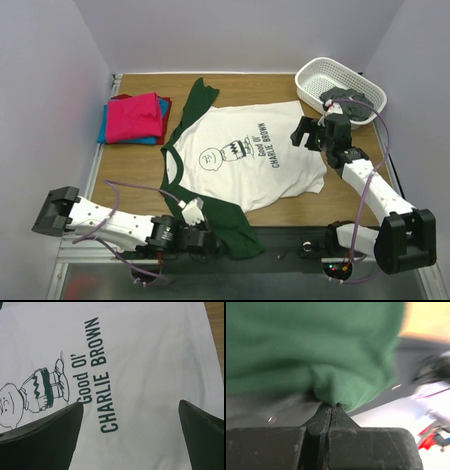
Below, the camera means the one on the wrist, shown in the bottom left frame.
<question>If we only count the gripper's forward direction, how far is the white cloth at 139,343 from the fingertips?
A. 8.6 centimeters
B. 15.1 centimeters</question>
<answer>B. 15.1 centimeters</answer>
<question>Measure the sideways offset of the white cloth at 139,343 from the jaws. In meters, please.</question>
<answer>0.012 meters to the right.</answer>
